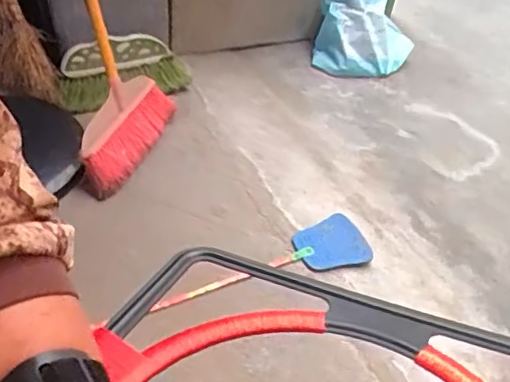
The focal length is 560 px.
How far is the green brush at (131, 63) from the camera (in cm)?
144.3
